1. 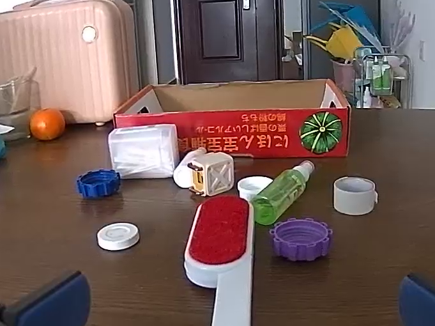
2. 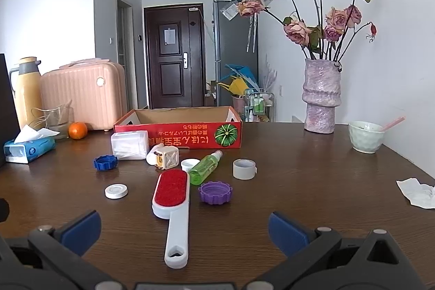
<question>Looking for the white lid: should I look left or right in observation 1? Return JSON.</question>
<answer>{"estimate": "left"}</answer>
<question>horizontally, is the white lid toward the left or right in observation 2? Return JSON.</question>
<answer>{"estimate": "left"}</answer>
